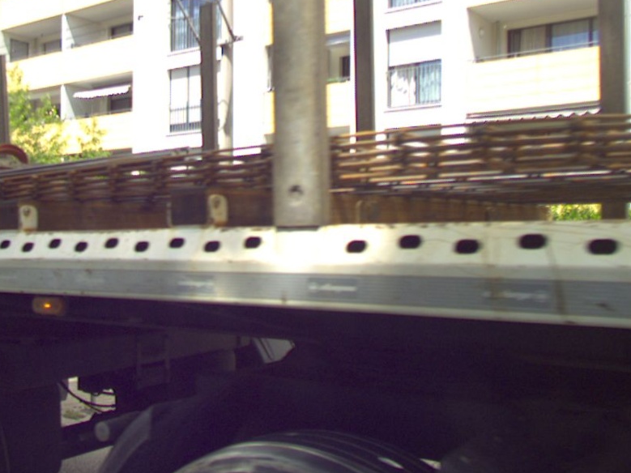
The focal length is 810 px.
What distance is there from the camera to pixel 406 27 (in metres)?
1.31

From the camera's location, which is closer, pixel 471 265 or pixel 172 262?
pixel 471 265

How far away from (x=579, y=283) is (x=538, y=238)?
0.16 meters

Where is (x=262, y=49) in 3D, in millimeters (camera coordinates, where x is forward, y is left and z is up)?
(4452, 301, 996)

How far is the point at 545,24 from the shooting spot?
1.29m

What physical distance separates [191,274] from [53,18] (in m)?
0.72

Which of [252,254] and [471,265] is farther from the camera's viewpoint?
[252,254]

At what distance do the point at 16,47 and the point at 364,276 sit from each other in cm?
92

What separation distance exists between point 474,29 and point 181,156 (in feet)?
2.18

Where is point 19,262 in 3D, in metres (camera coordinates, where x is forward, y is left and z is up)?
(2.21, 0.85, -0.08)

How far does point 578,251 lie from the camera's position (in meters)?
1.31

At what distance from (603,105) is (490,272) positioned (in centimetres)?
30

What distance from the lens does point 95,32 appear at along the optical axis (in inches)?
76.9

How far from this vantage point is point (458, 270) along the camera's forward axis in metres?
1.35

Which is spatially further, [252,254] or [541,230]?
[252,254]

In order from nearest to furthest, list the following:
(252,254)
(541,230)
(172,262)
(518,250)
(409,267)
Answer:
1. (541,230)
2. (518,250)
3. (409,267)
4. (252,254)
5. (172,262)

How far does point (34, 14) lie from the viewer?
1.79 metres

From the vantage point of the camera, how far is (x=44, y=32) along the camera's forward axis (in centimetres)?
181

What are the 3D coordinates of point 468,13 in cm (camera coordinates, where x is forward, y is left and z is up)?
(129, -23, 33)

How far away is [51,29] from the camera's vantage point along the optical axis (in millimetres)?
1936

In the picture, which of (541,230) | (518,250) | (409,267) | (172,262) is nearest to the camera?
(541,230)

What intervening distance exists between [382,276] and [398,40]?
484 mm

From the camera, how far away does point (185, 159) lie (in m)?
1.77
